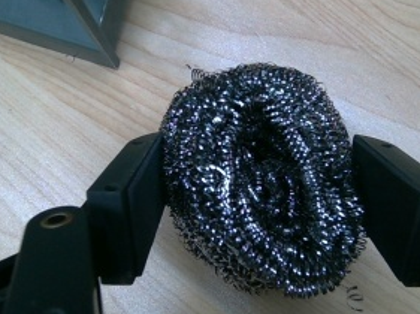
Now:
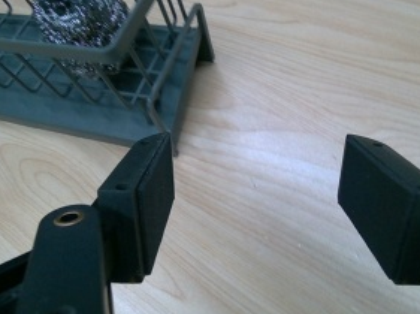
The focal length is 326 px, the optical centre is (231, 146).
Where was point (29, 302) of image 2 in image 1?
on the gripper
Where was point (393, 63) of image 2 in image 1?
out of view
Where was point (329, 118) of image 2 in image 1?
[385, 27]
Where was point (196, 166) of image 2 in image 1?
[152, 90]
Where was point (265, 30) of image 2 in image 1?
out of view
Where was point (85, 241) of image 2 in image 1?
on the gripper
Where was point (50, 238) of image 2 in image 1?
on the gripper
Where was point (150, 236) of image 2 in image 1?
on the gripper
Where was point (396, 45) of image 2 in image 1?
out of view
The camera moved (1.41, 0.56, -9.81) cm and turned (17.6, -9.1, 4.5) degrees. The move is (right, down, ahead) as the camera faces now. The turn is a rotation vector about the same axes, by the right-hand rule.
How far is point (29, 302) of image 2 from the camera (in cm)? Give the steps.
In image 1: it moves with the camera, so can't triangulate
Depth ~ 4.9 cm
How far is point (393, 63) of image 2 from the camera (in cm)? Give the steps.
In image 1: out of view, so can't triangulate
Depth ~ 24.8 cm
